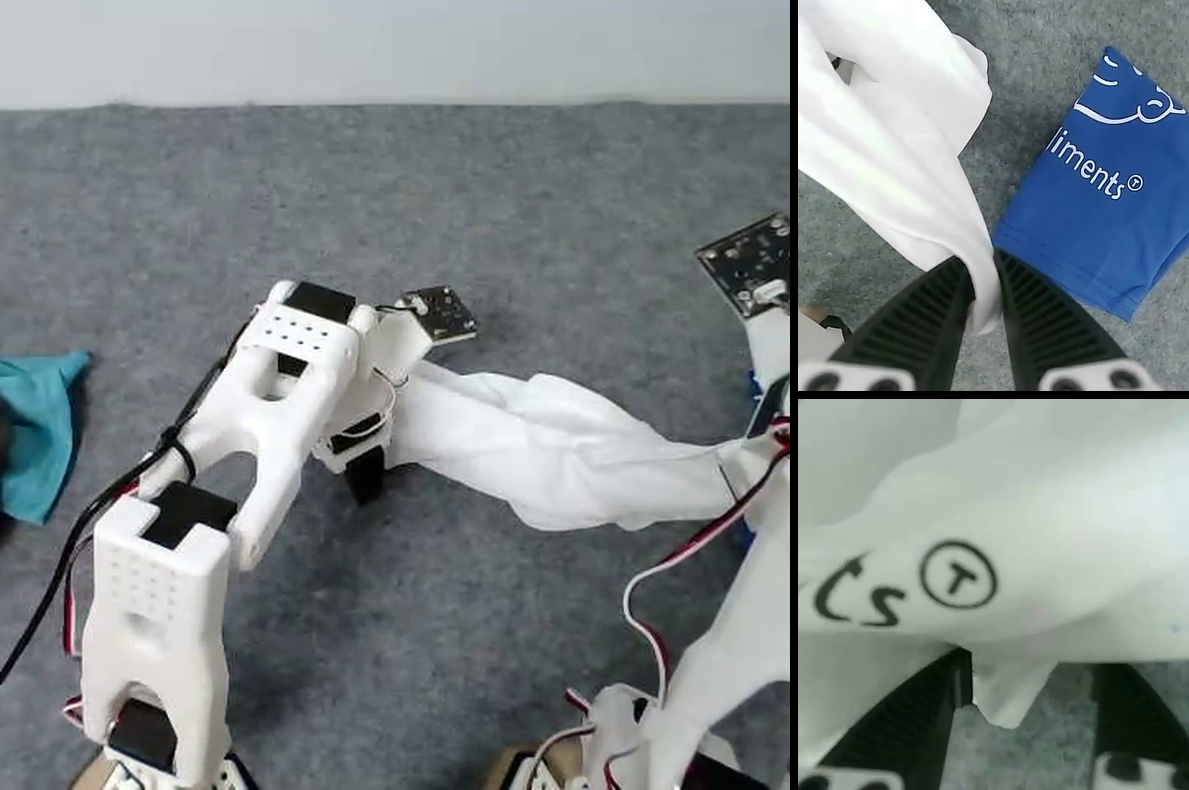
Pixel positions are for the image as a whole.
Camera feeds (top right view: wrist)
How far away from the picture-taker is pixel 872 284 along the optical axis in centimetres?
27.0

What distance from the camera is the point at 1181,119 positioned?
0.276 m

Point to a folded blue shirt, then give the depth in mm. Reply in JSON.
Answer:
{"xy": [1130, 196], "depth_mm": 279}

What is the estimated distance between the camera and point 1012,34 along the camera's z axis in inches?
10.06

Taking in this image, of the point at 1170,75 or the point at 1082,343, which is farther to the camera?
the point at 1170,75

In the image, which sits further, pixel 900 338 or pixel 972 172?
pixel 972 172

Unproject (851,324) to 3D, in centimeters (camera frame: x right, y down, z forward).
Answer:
(-10.1, 9.2, 27.1)

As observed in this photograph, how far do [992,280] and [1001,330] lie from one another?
196mm

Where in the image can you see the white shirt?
(869, 121)

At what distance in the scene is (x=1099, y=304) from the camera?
0.915ft

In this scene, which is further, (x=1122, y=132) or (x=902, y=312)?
(x=1122, y=132)

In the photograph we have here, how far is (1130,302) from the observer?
0.932 ft

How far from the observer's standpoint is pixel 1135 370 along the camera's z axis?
7.3cm

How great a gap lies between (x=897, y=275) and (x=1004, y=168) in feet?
0.363

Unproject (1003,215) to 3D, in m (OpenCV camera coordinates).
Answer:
(0.007, 0.014, 0.260)

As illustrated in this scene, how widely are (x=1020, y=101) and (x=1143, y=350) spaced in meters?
0.252

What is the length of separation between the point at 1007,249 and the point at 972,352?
0.102 meters

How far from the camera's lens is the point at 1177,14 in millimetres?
277

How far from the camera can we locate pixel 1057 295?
10.4 centimetres
